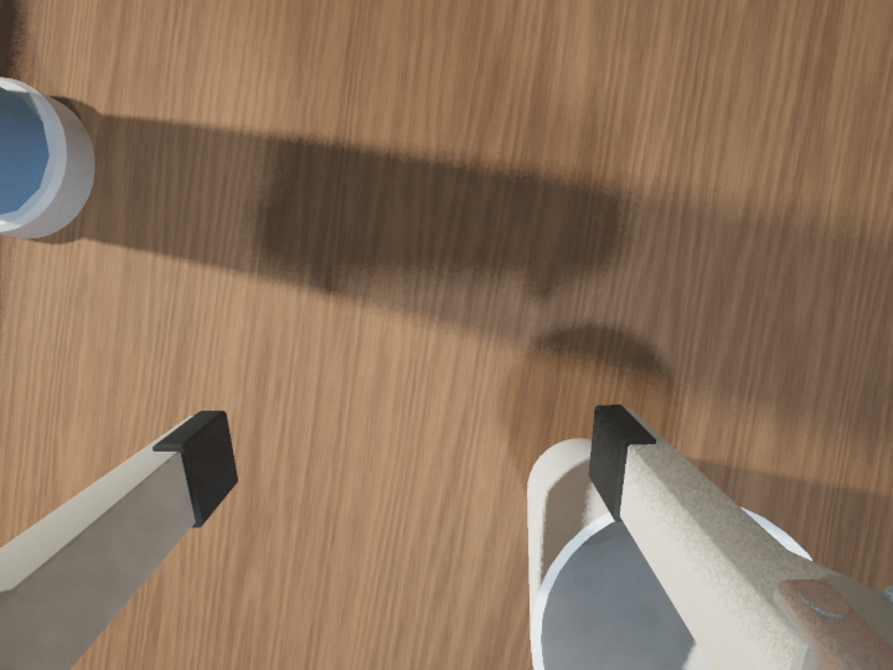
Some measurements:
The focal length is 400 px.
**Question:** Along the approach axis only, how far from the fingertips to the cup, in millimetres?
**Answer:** 62 millimetres.

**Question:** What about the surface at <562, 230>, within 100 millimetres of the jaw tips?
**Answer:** No.

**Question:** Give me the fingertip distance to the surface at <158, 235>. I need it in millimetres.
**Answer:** 233 millimetres.

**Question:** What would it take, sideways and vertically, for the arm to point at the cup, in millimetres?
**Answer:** Right by 86 millimetres, then down by 112 millimetres.

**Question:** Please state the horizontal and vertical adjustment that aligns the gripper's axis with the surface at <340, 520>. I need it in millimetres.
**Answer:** Left by 54 millimetres, then down by 112 millimetres.

